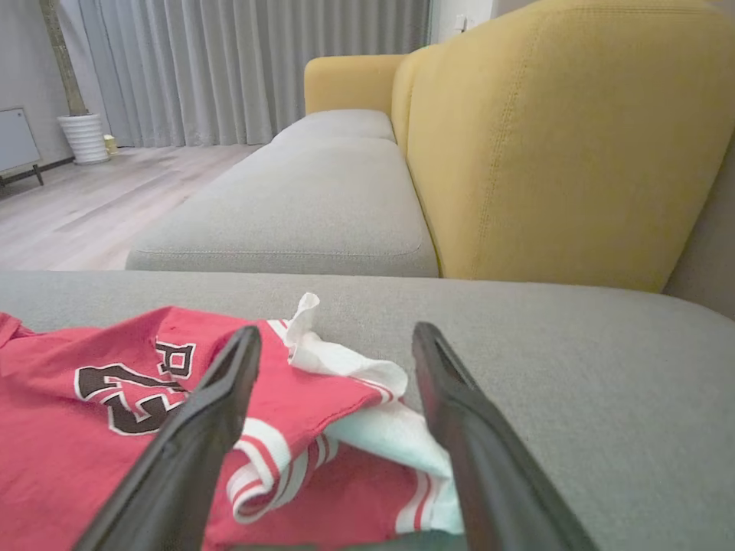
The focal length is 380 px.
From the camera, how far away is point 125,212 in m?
1.867

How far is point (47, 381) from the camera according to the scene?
0.235 m

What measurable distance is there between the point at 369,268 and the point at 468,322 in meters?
0.274

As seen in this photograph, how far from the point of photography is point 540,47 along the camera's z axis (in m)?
0.467

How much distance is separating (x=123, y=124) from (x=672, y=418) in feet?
15.053

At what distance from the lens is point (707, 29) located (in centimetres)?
44.8

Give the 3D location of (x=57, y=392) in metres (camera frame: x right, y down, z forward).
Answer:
(-0.213, 0.080, 0.231)

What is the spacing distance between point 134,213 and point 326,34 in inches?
97.06

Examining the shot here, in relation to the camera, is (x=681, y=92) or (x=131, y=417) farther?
(x=681, y=92)

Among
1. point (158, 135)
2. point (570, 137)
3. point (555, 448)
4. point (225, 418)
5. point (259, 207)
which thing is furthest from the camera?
point (158, 135)

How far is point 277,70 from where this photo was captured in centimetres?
347.1

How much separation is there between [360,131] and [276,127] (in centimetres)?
223.4

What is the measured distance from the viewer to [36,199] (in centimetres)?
209.9

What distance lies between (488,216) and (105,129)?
172.89 inches

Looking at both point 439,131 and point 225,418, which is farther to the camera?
point 439,131

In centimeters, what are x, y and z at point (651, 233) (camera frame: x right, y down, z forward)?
(37.8, -5.6, 53.5)

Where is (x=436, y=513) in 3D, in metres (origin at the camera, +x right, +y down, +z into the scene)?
(0.034, 0.119, 0.181)

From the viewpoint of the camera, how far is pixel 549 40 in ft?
1.522

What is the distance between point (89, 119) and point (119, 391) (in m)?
3.636

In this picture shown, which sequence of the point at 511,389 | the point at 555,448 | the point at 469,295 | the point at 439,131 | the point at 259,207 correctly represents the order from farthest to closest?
the point at 439,131, the point at 259,207, the point at 469,295, the point at 511,389, the point at 555,448

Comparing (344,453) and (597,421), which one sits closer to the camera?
(344,453)

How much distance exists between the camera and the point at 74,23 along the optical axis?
3.115m

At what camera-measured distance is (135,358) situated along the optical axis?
0.280 meters
